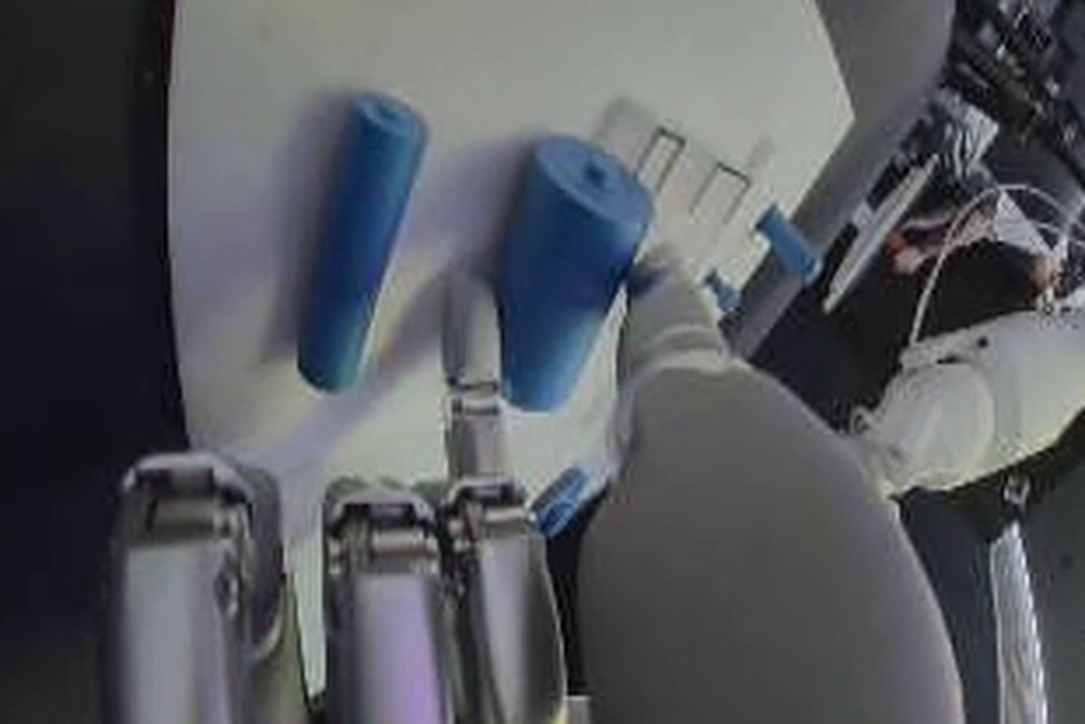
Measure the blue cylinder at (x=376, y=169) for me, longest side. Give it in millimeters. I'd put the blue cylinder at (x=376, y=169) at 49 millimeters.
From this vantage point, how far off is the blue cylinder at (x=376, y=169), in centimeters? 7.0 centimeters, roughly.
